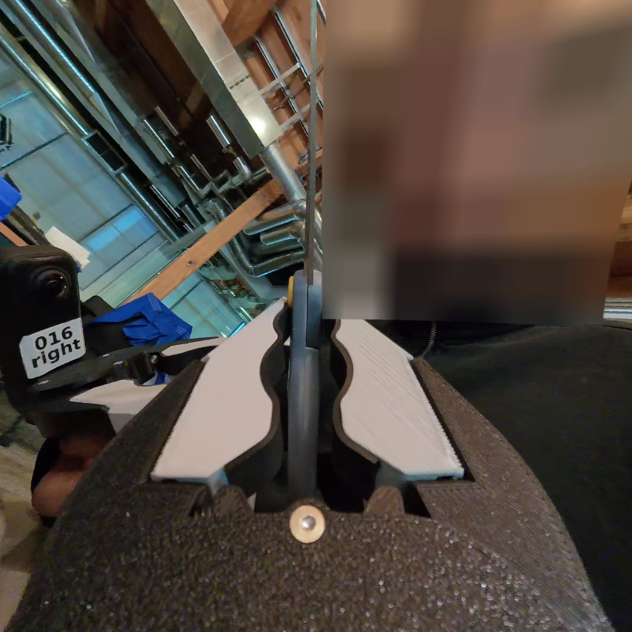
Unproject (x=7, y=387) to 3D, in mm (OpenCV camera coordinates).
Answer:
(-197, 47, 188)

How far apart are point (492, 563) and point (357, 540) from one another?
0.021 m

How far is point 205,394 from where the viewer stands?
0.081 metres

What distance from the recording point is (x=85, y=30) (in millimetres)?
3740

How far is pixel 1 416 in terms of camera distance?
1.604 m

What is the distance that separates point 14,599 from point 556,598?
0.236 meters

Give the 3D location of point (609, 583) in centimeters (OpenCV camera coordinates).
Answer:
(12.7, 11.7, 12.9)

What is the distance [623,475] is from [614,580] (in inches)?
1.98

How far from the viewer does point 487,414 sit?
0.688ft

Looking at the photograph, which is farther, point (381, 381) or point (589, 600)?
point (381, 381)

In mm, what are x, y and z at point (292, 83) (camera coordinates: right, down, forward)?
(-236, -2266, 3114)

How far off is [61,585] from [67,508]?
1.4 cm

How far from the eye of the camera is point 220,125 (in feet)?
9.612

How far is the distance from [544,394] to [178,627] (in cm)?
24.2

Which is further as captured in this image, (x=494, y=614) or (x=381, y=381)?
(x=381, y=381)

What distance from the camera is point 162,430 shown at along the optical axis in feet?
0.230

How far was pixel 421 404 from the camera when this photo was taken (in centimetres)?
7.9

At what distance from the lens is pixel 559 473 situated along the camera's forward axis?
16.5 centimetres

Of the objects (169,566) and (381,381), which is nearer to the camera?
(169,566)

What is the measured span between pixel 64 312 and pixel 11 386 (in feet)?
0.179

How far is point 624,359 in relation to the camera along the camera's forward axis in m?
0.211
